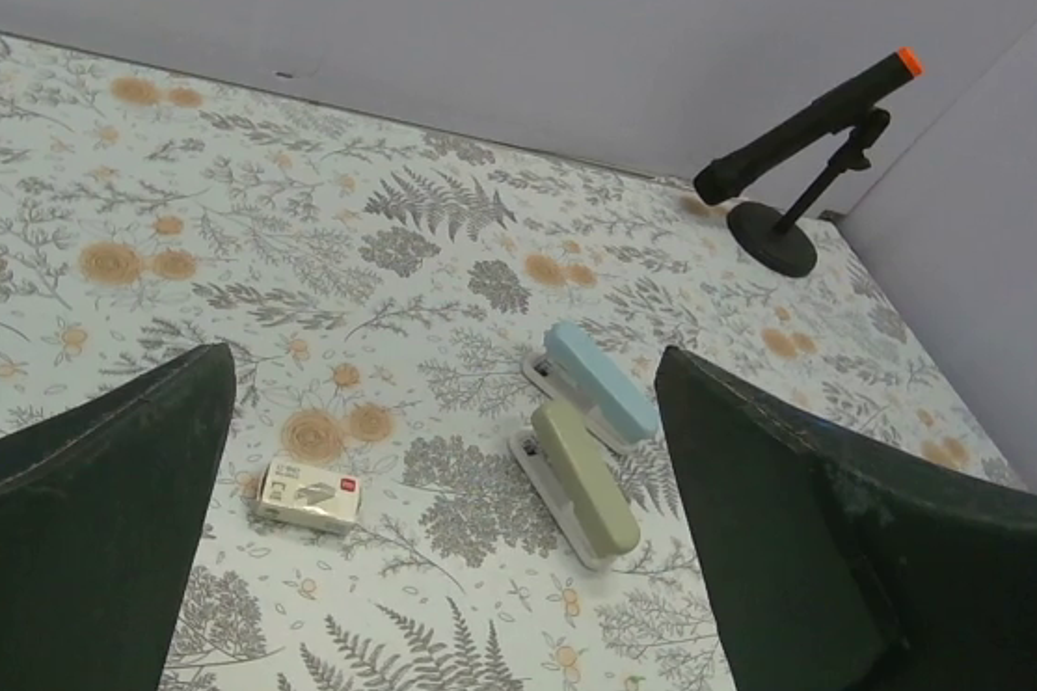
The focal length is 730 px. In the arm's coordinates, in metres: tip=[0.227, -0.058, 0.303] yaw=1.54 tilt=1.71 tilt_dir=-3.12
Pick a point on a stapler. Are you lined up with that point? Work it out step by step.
Stapler: pixel (555, 451)
Going straight down, the gripper lands: below the picture
Gap right in the picture: about 0.174 m
Gap up in the picture: about 0.178 m
Picture right, in the arm's axes = (cos(yaw), sin(yaw)) = (cos(1.54), sin(1.54)) = (0.031, 1.000)
Picture up, in the arm's axes = (-sin(yaw), cos(yaw)) = (-1.000, 0.031)
Move = gap right * picture right + gap up * picture up = 0.174 * (0.031, 1.000) + 0.178 * (-1.000, 0.031) = (-0.173, 0.180) m
Target = tip + move = (0.227, -0.058) + (-0.173, 0.180) = (0.054, 0.122) m
Distance to move = sqrt((-0.173)^2 + 0.180^2) = 0.250 m
Lined up (within 0.02 m)? 0.250 >= 0.02, so no
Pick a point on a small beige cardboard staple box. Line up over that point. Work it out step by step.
Small beige cardboard staple box: pixel (300, 494)
Going straight down, the gripper lands: below the picture
Gap right in the picture: about 0.019 m
Gap up in the picture: about 0.124 m
Picture right, in the arm's axes = (cos(yaw), sin(yaw)) = (cos(1.54), sin(1.54)) = (0.031, 1.000)
Picture up, in the arm's axes = (-sin(yaw), cos(yaw)) = (-1.000, 0.031)
Move = gap right * picture right + gap up * picture up = 0.019 * (0.031, 1.000) + 0.124 * (-1.000, 0.031) = (-0.123, 0.023) m
Target = tip + move = (0.227, -0.058) + (-0.123, 0.023) = (0.104, -0.035) m
Distance to move = sqrt((-0.123)^2 + 0.023^2) = 0.125 m
Already lined up (within 0.02 m)? 0.125 >= 0.02, so no
